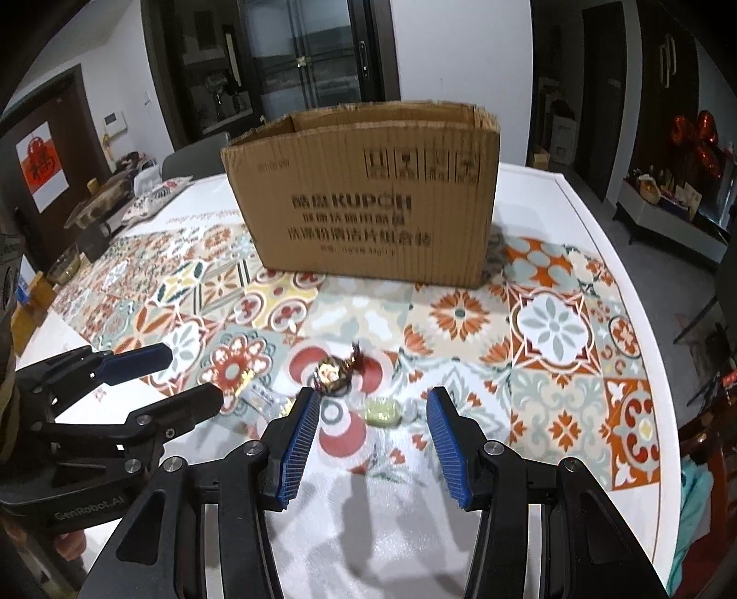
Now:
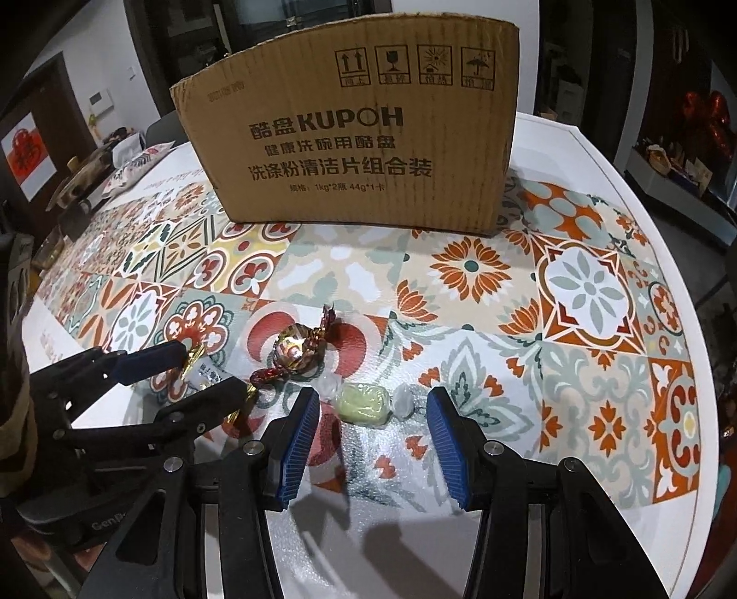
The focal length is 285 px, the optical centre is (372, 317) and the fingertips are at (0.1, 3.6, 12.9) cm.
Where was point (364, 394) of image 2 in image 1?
[382, 404]
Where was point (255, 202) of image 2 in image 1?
[290, 256]
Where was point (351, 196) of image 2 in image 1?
[369, 257]
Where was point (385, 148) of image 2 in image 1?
[397, 224]
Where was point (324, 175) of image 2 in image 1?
[349, 241]
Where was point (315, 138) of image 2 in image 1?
[344, 212]
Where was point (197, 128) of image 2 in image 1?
[244, 190]
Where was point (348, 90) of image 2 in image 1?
[372, 180]
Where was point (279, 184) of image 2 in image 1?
[312, 244]
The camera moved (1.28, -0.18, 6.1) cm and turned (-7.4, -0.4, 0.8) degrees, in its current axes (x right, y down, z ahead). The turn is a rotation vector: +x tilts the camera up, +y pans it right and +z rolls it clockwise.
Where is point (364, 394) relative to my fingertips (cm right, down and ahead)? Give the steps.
Same point in image 1: (382, 404)
Lens distortion: too large to triangulate
Estimated depth ≈ 13.0 cm
Right of the camera = (x - centre x) × depth / focal length = (364 - 372) × 13.0 / 285 = -0.4 cm
Down from the camera = (y - centre y) × depth / focal length = (394 - 317) × 13.0 / 285 = 3.5 cm
Offset = (right, down, depth) - fingertips = (-0.4, 3.5, 13.0) - (0.1, 3.6, 12.9) = (-0.5, -0.1, 0.1) cm
Between the fingers? yes
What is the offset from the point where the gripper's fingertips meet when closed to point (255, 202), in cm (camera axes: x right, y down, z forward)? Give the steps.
Same point in image 1: (290, 256)
Lens distortion: too large to triangulate
Estimated depth ≈ 20.9 cm
Right of the camera ≈ -9.8 cm
Down from the camera ≈ -9.6 cm
Offset = (right, down, depth) - fingertips = (-9.8, -9.6, 20.9) - (0.1, 3.6, 12.9) = (-9.9, -13.2, 8.0) cm
Between the fingers? no
